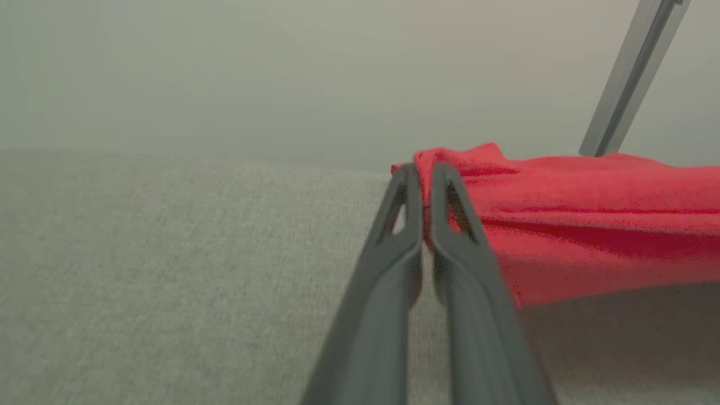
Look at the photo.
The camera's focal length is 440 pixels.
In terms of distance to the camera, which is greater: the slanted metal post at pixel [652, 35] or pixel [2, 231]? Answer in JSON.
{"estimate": "slanted metal post at pixel [652, 35]"}

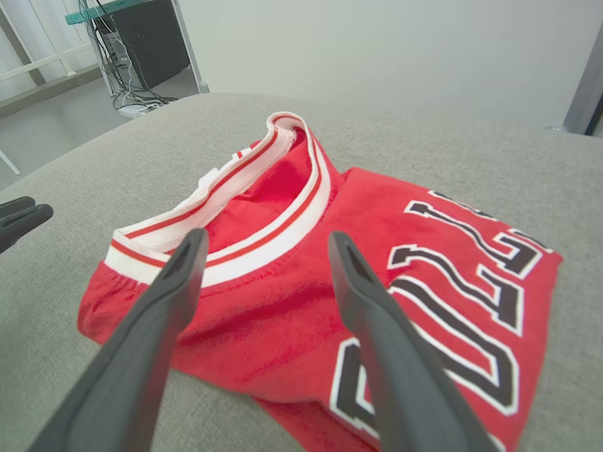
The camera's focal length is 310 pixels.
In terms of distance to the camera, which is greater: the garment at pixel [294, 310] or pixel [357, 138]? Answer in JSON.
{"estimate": "pixel [357, 138]"}

